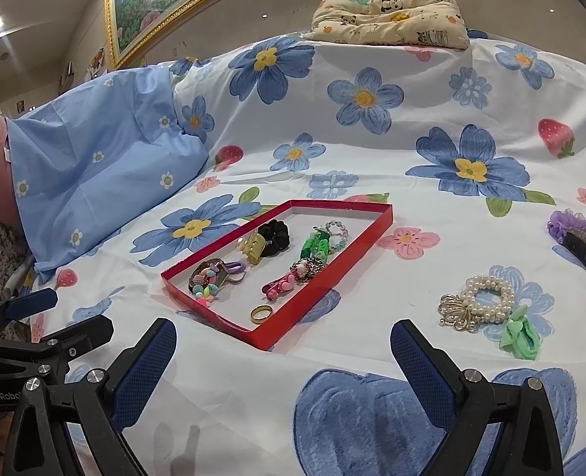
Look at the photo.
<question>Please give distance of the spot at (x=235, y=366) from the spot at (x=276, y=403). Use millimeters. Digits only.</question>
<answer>40</answer>
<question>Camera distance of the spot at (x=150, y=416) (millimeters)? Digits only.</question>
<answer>128</answer>
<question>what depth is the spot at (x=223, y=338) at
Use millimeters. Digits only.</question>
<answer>190</answer>
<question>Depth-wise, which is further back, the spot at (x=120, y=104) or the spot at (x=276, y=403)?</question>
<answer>spot at (x=120, y=104)</answer>
